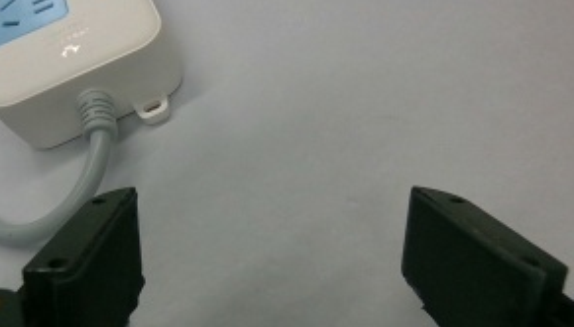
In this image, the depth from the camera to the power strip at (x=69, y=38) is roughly 15 cm.
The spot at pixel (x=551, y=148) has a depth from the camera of 15 cm.
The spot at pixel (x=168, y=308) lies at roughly 13 cm from the camera.
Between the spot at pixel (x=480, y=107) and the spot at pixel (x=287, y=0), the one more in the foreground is the spot at pixel (x=480, y=107).
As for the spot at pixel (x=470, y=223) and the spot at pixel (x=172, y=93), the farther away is the spot at pixel (x=172, y=93).
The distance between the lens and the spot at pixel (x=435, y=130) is 15 cm.
